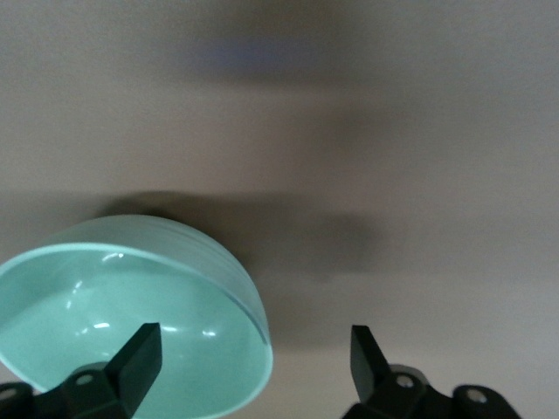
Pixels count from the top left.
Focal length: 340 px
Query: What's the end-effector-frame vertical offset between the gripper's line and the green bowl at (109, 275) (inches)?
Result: 0.7 in up.
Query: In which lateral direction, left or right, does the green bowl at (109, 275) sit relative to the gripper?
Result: Left.
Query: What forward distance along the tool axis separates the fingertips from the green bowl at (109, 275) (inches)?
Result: Around 1.4 in.
